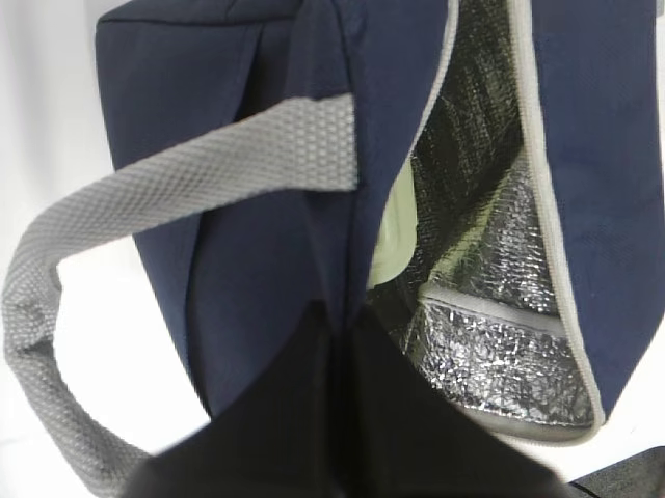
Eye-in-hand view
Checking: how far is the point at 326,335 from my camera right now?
10 centimeters
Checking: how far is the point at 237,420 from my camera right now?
7 centimeters
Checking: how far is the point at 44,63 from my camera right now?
21 centimeters
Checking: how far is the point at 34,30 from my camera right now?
20 centimeters
